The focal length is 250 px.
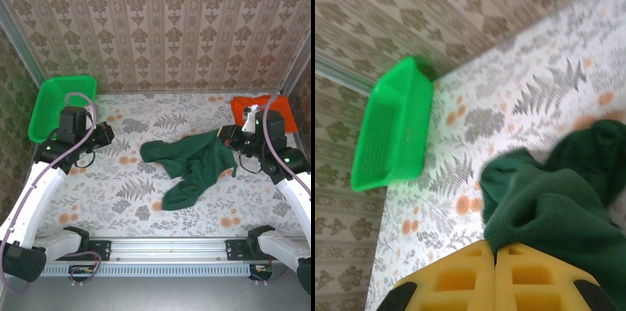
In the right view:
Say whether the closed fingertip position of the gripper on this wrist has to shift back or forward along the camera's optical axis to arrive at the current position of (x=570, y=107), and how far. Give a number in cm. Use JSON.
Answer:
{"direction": "forward", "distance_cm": 32.4}

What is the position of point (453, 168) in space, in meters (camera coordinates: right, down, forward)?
(-0.039, 0.031, 0.600)

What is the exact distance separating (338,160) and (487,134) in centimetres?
51.6

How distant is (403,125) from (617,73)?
1.565ft

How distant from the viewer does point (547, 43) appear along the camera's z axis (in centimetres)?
49.6

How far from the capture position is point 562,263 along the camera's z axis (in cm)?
7.0

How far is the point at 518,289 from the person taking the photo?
59mm

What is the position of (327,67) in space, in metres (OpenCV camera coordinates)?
(-0.438, -0.271, 0.806)

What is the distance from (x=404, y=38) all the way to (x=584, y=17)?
0.454 metres

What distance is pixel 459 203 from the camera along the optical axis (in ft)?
1.808

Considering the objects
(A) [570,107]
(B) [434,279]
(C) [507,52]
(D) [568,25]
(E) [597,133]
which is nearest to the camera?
(B) [434,279]

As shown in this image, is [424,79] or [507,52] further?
[424,79]

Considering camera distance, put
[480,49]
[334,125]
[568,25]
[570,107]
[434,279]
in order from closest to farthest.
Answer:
[434,279] → [570,107] → [568,25] → [480,49] → [334,125]

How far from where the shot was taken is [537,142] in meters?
0.446

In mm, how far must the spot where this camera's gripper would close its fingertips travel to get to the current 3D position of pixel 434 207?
535

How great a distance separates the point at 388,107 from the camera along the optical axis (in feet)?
2.901

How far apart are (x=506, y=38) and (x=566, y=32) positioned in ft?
0.546

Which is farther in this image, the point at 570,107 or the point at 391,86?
the point at 391,86

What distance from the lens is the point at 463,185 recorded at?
0.560 m

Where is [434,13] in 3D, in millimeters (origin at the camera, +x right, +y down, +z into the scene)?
(-83, -330, 593)

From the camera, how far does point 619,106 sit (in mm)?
357

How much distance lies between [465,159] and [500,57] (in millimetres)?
253

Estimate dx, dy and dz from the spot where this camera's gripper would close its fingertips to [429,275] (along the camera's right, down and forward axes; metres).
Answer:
(-0.020, -0.004, -0.025)

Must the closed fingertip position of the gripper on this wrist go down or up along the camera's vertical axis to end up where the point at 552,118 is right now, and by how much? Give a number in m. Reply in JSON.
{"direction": "up", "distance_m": 0.101}

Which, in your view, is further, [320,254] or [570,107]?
[320,254]

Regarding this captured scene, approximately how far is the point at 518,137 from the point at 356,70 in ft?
2.059

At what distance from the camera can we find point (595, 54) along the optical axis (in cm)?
41.0
